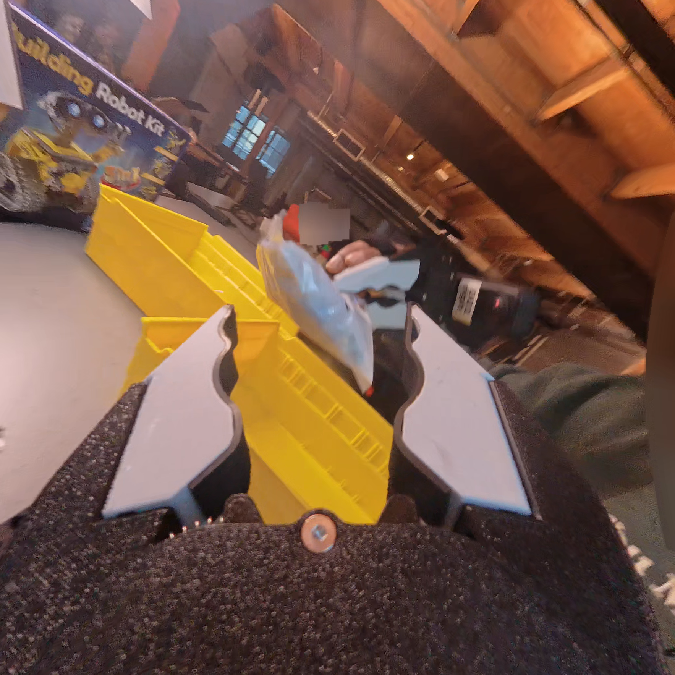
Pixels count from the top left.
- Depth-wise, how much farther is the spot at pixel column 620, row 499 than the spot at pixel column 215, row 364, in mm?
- Approximately 172 millimetres.
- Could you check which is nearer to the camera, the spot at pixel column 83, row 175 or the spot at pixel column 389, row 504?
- The spot at pixel column 389, row 504.
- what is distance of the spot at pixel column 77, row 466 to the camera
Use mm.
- Approximately 64 millimetres.
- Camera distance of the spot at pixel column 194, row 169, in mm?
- Approximately 3989 millimetres.
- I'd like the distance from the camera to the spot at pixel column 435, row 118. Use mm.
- Approximately 3502 millimetres.
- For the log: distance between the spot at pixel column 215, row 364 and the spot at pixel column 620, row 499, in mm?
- Approximately 350 millimetres.
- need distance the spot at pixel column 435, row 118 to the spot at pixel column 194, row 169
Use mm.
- Approximately 3032 millimetres.
